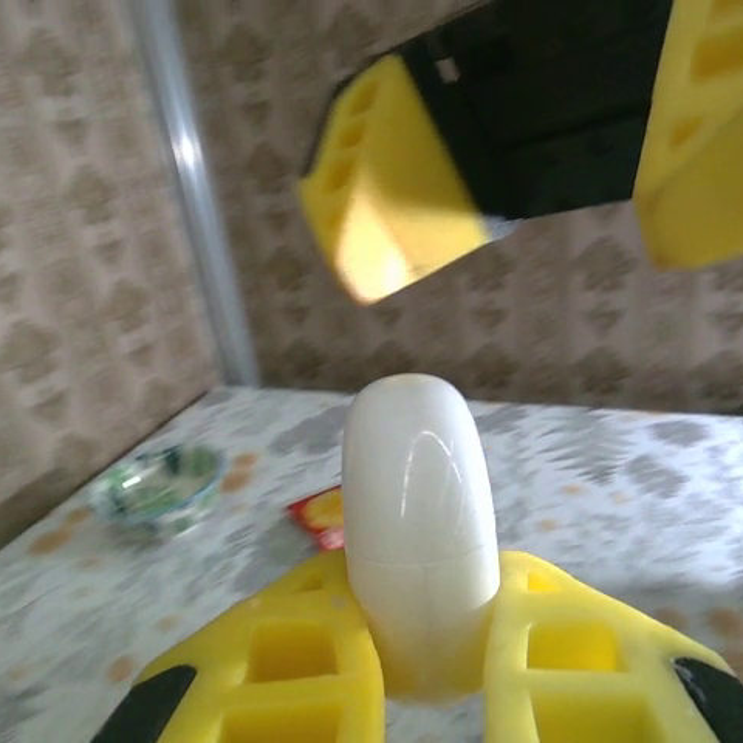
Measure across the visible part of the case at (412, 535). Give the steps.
True size ≈ 1.9 cm
Edge pixels: (346, 541), (495, 529)
Apparent size = √((495 − 346)² + (541 − 529)²) = 149 px
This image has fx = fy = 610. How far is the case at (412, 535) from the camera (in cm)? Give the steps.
Depth = focal length × true size ÷ apparent size = 610 × 1.9 ÷ 149 = 7.8 cm
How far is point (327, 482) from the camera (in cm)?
63.6
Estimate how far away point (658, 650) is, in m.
0.064
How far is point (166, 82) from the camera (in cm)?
74.2
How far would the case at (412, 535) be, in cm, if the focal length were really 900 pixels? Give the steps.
Depth = focal length × true size ÷ apparent size = 900 × 1.9 ÷ 149 = 11.5 cm
